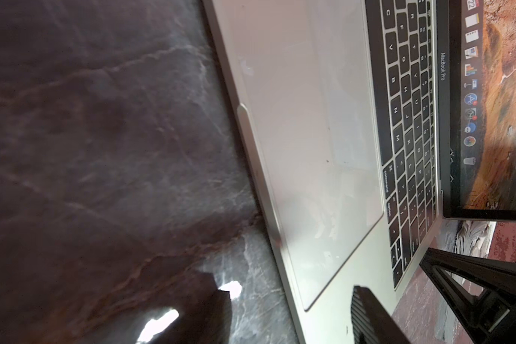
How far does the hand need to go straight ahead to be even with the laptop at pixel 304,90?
approximately 4.7 centimeters

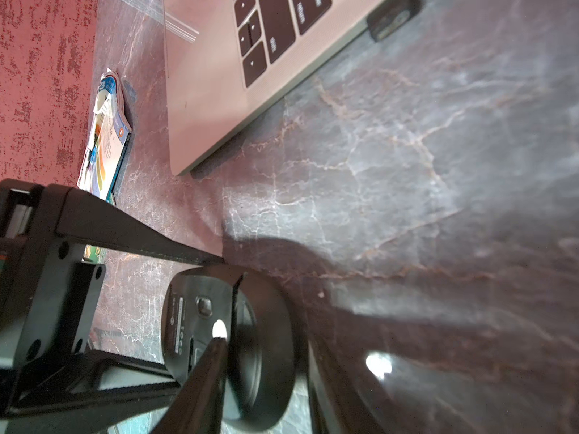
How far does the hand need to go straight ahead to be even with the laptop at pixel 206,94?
approximately 11.4 centimeters

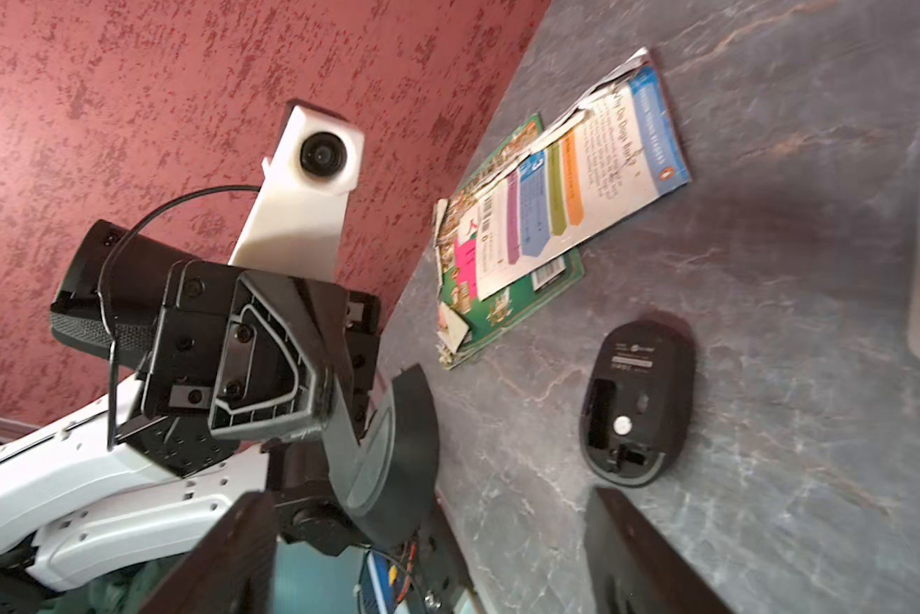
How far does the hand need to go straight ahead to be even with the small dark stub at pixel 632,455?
approximately 13.7 centimeters

